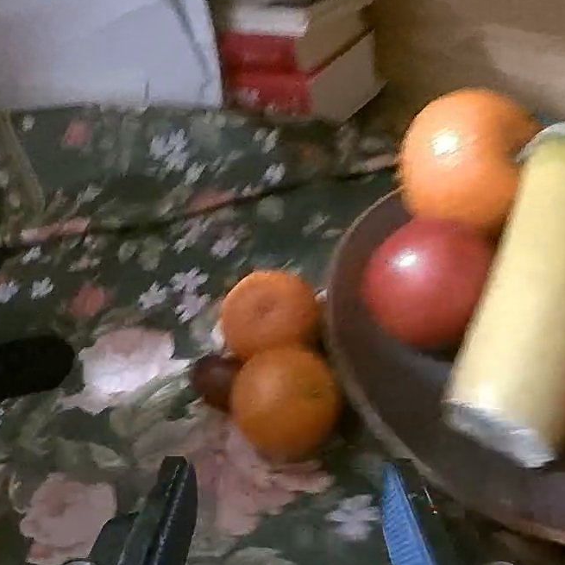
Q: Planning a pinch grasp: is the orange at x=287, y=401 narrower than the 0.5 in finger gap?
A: nope
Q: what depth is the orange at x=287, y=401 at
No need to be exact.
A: 16 cm
